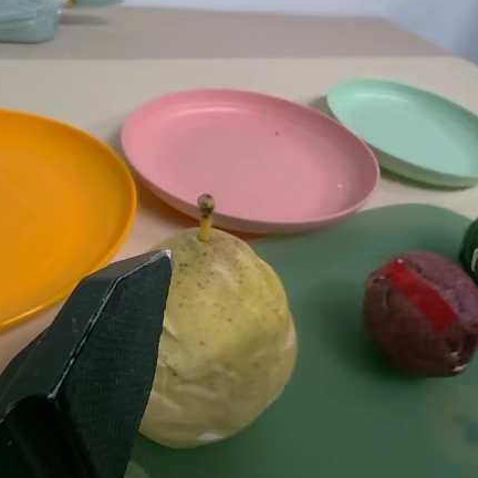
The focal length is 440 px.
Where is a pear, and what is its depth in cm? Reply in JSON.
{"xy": [220, 342], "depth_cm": 13.0}
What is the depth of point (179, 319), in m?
0.13
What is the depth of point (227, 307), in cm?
13.2
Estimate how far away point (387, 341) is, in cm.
19.9
